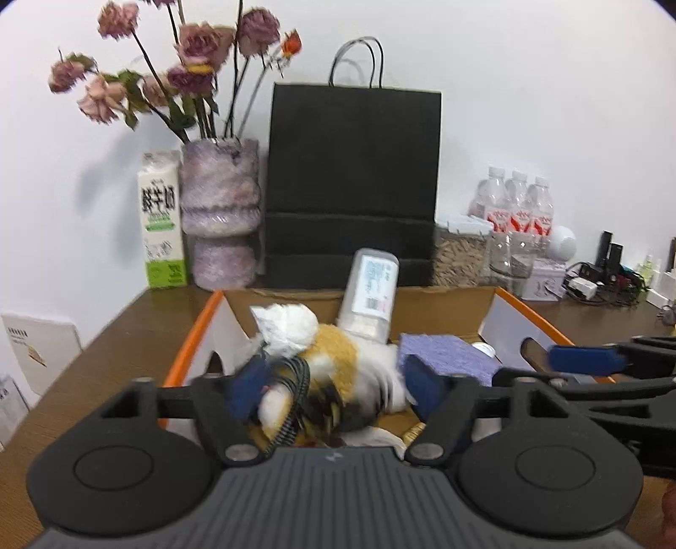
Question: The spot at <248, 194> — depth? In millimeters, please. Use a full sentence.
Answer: The depth of the spot at <248, 194> is 450 millimeters.

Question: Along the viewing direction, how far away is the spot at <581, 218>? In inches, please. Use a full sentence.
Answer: Measured from the camera, the spot at <581, 218> is 23.2 inches away.

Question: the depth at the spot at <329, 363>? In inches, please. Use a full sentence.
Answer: In camera coordinates, the spot at <329, 363> has a depth of 8.5 inches.

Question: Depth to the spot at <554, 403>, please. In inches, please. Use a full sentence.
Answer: The distance between the lens and the spot at <554, 403> is 2.8 inches.

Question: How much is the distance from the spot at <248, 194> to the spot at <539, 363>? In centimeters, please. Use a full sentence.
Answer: Between the spot at <248, 194> and the spot at <539, 363>, the distance is 44.2 centimeters.

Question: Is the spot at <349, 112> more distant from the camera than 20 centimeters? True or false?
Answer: True

